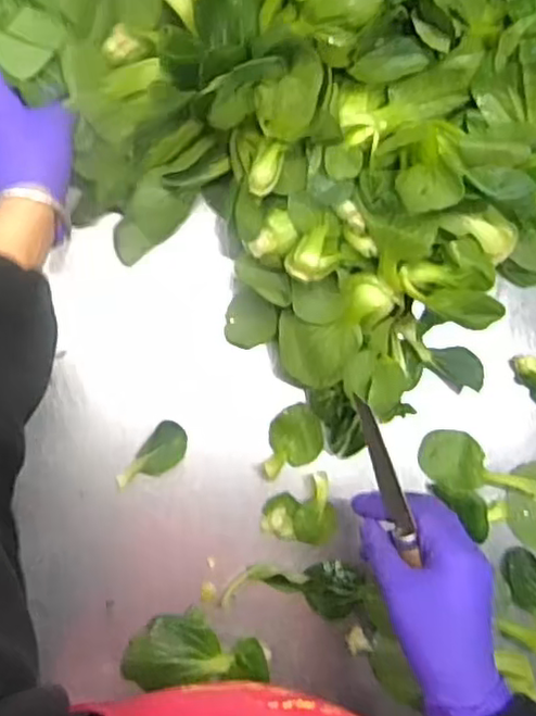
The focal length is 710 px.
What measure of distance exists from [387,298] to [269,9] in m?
0.229

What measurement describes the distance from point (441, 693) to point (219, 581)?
197mm

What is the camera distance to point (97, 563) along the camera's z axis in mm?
582

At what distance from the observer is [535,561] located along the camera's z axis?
650mm

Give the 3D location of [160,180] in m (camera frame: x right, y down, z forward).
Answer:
(-0.090, -0.145, 0.569)

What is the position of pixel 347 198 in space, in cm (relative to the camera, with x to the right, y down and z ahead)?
(5.6, -11.9, 53.6)

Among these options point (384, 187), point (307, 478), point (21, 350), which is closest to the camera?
point (21, 350)

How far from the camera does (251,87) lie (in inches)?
19.89

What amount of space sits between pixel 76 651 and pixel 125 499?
12.7cm

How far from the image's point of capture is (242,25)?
50.3cm

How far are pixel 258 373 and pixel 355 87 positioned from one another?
9.84 inches

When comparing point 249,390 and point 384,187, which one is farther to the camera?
point 249,390

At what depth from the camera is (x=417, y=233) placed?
1.709 ft

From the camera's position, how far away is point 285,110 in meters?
0.512

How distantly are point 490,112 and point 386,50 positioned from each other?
92 mm

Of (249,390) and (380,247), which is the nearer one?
(380,247)

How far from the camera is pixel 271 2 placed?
49.2cm

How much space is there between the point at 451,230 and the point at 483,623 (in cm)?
27.2

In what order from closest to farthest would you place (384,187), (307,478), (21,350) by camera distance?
1. (21,350)
2. (384,187)
3. (307,478)

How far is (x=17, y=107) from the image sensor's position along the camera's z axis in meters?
0.519

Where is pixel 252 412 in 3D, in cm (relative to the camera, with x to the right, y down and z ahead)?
(-1.7, 4.6, 62.3)

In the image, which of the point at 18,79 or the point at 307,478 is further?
the point at 307,478

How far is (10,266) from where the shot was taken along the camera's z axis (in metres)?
0.451
